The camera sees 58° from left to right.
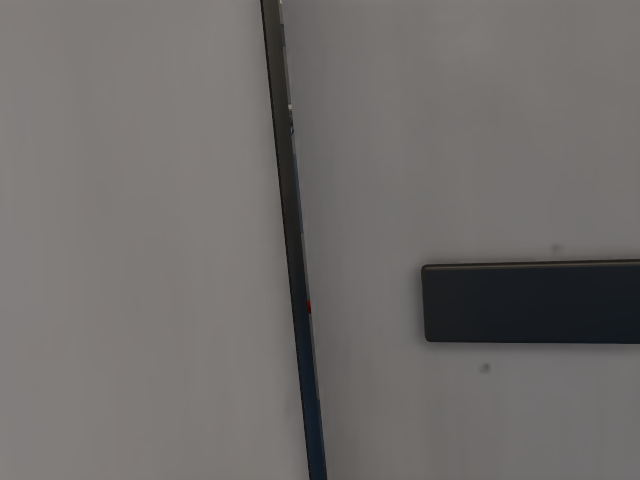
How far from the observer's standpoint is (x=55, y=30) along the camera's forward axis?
0.401 feet

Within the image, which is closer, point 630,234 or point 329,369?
point 630,234

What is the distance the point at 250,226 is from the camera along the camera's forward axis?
0.225m

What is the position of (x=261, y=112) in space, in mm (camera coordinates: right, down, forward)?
(-24, -53, 241)

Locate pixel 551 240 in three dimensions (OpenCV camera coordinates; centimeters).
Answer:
(9.6, 0.0, 24.0)

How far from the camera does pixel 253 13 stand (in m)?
0.237

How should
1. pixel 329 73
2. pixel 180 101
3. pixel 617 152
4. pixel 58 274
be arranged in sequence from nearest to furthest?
pixel 58 274 → pixel 180 101 → pixel 617 152 → pixel 329 73

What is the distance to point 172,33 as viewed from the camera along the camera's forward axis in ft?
0.561

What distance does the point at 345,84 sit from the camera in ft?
0.813

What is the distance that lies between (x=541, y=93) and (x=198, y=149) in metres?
0.138

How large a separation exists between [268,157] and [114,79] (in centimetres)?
10.9

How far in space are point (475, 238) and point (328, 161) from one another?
0.072m

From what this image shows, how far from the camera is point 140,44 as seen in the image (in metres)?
0.154

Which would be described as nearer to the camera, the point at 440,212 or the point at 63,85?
the point at 63,85

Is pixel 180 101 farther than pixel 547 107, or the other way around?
pixel 547 107

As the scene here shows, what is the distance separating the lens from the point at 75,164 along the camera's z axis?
12.7 cm

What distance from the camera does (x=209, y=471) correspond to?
183mm

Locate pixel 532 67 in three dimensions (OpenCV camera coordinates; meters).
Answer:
(0.084, -0.068, 0.229)

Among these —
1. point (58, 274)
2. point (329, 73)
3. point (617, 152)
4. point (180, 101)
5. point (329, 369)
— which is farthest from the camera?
point (329, 369)

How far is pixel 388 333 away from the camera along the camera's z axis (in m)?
0.267

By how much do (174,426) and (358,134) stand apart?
0.144 meters

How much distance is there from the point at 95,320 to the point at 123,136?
0.151 feet

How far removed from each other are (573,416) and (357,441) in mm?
99
